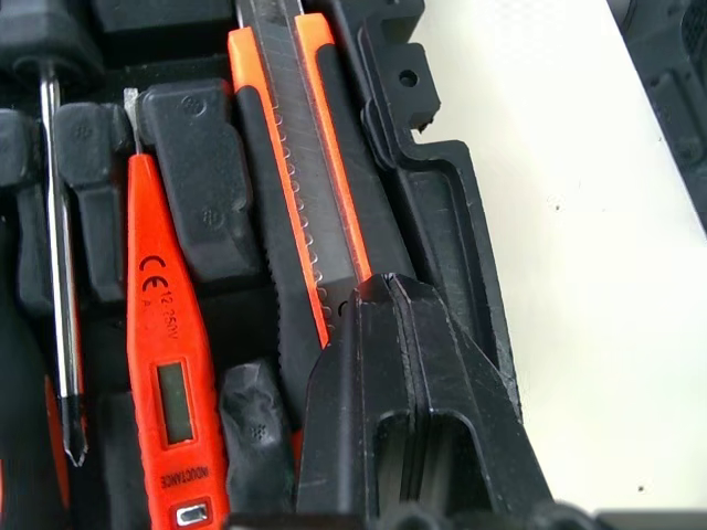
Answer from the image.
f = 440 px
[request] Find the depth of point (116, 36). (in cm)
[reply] 11
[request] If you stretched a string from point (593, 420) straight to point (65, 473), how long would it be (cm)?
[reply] 13
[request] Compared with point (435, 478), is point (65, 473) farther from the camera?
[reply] Yes
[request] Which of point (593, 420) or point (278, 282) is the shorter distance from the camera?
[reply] point (278, 282)
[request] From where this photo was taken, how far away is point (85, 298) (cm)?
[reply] 10
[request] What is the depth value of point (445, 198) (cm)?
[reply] 11
